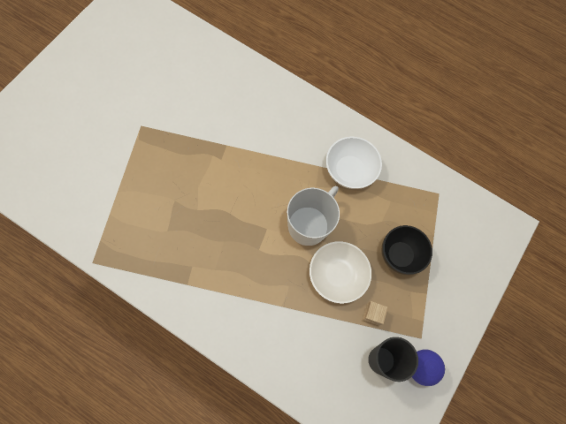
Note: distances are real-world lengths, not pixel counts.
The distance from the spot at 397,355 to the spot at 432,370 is 6.2 cm.
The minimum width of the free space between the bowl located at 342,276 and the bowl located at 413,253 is 2.7 cm.
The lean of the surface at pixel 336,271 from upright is 90°.
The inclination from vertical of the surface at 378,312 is 90°.
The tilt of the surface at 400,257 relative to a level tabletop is 0°.
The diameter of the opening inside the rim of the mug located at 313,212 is 8.8 cm.
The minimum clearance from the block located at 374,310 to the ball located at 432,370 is 7.1 cm.
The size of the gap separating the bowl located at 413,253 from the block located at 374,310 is 6.5 cm.
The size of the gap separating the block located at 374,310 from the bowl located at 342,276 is 1.8 cm.
